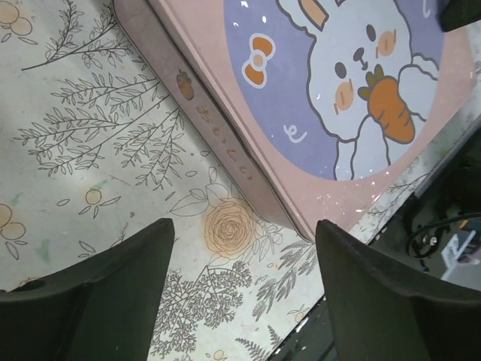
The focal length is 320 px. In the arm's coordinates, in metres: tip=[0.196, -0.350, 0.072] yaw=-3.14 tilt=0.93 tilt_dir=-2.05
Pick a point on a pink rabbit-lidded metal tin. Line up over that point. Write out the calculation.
Pink rabbit-lidded metal tin: at (305, 104)
Spot straight below the gripper: (191, 206)
Error right in the picture ≈ 0.039 m
Error up in the picture ≈ 0.059 m
Picture right, in the arm's axes = (cos(yaw), sin(yaw)) = (cos(-3.14), sin(-3.14)) = (-1.000, -0.002)
Picture up, in the arm's axes = (-sin(yaw), cos(yaw)) = (0.002, -1.000)
Move = error right × picture right + error up × picture up = 0.039 × (-1.000, -0.002) + 0.059 × (0.002, -1.000) = (-0.039, -0.059) m
Target = tip + move = (0.196, -0.350) + (-0.039, -0.059) = (0.157, -0.409) m
Length of the move = √((-0.039)² + (-0.059)²) = 0.071 m
Lined up already (within 0.02 m)? 0.071 ≥ 0.02, so no
